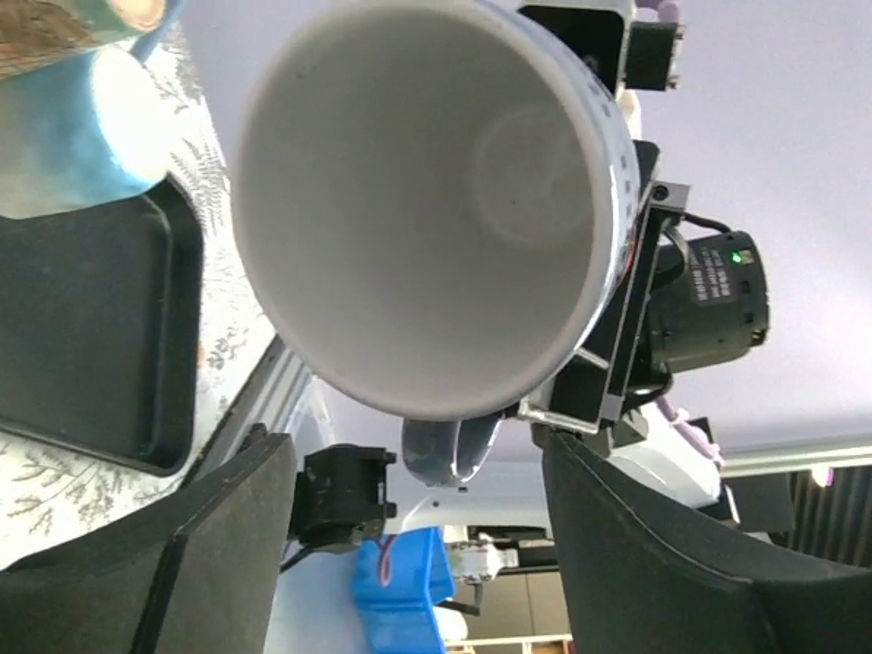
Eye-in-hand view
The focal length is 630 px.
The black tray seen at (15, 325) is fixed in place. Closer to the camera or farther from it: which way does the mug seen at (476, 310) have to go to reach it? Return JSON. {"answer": "farther"}
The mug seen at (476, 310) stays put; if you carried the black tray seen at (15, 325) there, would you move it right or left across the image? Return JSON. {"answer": "right"}
